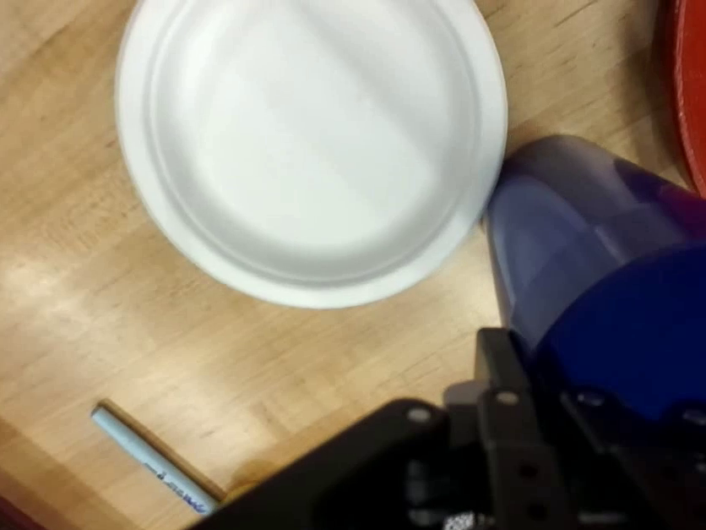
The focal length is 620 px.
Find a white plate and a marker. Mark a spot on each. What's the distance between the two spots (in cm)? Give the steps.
White plate: at (309, 152), depth ≈ 26.1 cm
Marker: at (153, 458), depth ≈ 33.0 cm
Gap across the image ≈ 17.3 cm
Depth gap = 33.0 - 26.1 = 6.9 cm
Distance = sqrt(gap across the image^2 + depth gap^2) = sqrt(17.3^2 + 6.9^2) = 18.6 cm
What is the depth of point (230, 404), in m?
0.32
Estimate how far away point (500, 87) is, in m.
0.24
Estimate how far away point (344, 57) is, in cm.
24.6
